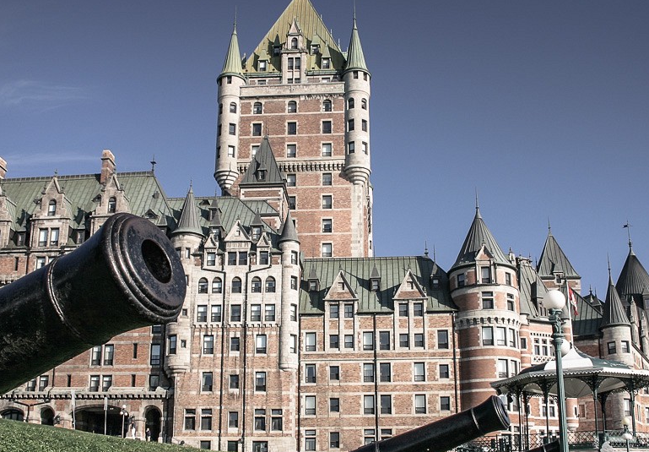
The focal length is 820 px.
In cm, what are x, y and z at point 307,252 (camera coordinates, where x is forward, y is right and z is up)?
(7431, -153, -238)

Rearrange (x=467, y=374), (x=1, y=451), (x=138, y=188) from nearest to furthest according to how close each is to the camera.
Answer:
(x=1, y=451), (x=467, y=374), (x=138, y=188)

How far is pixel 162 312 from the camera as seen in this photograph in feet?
15.6

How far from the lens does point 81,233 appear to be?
6446 centimetres

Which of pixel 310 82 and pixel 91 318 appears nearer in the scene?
pixel 91 318

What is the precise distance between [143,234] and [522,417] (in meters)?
59.5

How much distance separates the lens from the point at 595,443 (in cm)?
4103

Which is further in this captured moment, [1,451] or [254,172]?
[254,172]

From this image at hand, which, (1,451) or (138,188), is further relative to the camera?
(138,188)

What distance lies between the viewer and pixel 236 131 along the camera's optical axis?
78.7m

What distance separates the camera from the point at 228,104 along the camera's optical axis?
7913cm

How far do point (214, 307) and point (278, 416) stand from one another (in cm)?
915

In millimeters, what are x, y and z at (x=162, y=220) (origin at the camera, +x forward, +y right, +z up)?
(65199, -12850, 398)

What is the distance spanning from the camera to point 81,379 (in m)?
60.2

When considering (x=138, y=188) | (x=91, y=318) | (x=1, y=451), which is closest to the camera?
(x=91, y=318)

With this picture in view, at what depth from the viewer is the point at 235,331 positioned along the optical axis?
59.9 m

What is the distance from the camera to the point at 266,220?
67.6 meters

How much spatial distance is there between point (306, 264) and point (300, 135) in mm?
16239

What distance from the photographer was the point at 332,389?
198 ft

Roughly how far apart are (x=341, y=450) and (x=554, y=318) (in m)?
39.8

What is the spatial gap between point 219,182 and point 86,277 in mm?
73141

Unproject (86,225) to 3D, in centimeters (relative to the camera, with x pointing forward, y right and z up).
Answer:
(6465, -1869, 6)

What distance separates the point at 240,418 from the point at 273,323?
7.17 metres
